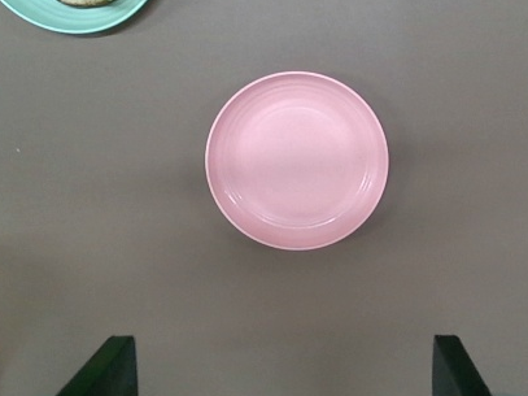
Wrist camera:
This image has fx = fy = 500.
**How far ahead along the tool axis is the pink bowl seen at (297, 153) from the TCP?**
About 0.406 metres.

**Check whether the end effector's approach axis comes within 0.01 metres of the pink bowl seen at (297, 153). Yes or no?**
No.

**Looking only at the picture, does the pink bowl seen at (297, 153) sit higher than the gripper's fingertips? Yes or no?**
Yes.

